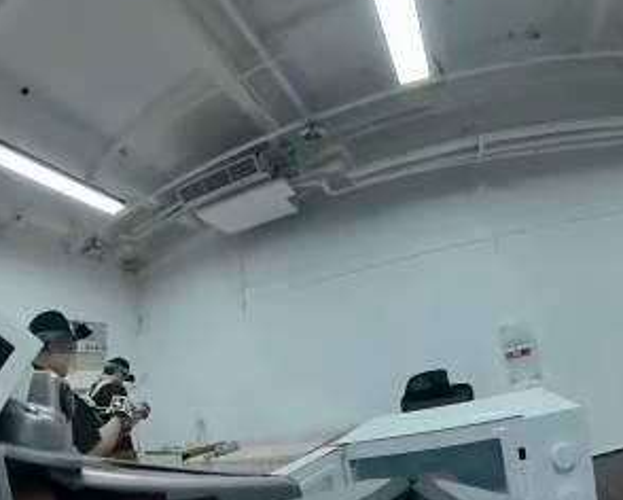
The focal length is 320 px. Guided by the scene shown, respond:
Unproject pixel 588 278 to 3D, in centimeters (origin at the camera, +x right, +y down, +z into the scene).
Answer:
(225.1, 12.2, 202.5)

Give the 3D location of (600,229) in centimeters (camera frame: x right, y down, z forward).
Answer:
(244.5, -32.8, 210.5)

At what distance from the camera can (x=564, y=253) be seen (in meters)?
2.194

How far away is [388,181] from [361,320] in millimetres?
1425

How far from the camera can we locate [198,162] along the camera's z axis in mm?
3534

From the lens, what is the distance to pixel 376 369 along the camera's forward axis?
8.606 feet

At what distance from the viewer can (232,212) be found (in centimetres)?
328.5

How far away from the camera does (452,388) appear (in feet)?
5.173

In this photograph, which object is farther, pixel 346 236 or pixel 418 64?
pixel 346 236

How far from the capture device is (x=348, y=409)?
2.615 meters

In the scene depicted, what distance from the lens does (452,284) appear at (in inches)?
100.97

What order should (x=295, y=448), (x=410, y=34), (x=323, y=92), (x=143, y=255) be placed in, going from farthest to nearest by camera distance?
(x=143, y=255), (x=323, y=92), (x=295, y=448), (x=410, y=34)

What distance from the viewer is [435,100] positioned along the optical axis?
2.677 m

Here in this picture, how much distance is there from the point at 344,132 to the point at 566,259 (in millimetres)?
2244

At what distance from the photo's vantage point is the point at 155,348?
404.3 centimetres

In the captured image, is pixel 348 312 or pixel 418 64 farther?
pixel 348 312

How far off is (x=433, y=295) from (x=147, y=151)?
10.088 feet

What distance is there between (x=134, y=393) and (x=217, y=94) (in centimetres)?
353.9

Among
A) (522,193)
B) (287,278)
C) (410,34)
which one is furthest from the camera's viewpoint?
(287,278)

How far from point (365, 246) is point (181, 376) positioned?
2.613 meters

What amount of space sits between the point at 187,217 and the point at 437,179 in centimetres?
274.0

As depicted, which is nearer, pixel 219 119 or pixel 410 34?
pixel 410 34

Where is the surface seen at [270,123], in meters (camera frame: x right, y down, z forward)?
(-0.375, -1.070, 2.873)
